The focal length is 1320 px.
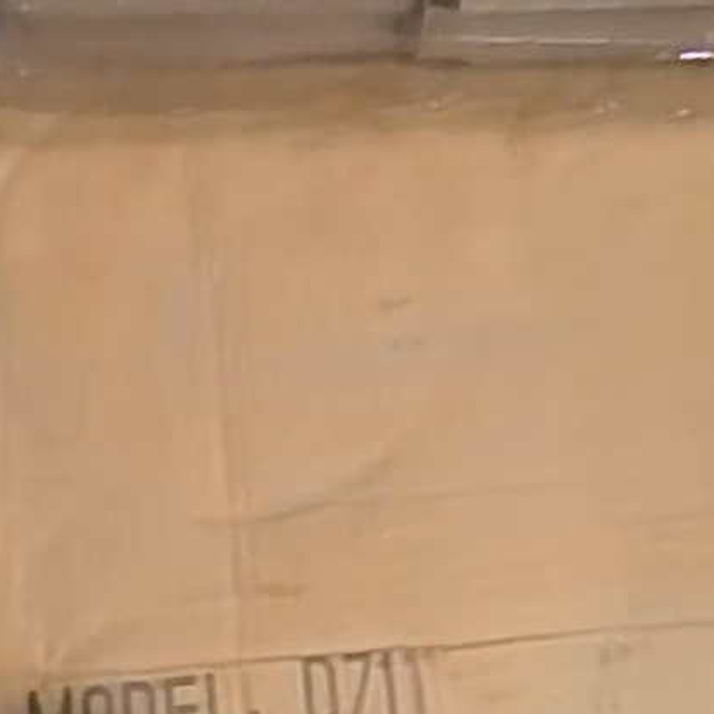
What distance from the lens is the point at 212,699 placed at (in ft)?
1.30

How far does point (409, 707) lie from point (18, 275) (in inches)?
7.29

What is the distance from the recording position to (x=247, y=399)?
0.43 metres

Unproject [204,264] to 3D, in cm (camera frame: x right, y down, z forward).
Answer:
(-5.2, -3.1, 44.2)

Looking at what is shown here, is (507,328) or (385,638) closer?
(385,638)

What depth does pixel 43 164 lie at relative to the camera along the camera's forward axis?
448 millimetres

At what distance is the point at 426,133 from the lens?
0.47 m

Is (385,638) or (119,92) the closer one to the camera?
(385,638)

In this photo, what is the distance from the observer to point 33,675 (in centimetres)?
39.9

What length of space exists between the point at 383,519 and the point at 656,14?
19.2 cm

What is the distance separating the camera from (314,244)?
450 millimetres

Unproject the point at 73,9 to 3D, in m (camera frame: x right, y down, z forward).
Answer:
(-0.094, -0.116, 0.424)

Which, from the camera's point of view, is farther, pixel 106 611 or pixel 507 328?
pixel 507 328

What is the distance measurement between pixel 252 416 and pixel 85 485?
0.06 metres

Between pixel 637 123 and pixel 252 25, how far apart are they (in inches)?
5.75

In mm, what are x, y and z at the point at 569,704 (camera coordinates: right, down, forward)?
(62, 101, 406)

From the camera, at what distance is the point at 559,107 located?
0.48 metres

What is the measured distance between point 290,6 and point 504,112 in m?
0.09

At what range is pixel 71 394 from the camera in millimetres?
427

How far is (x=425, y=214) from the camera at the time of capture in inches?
18.11

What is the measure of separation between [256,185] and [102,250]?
0.191ft
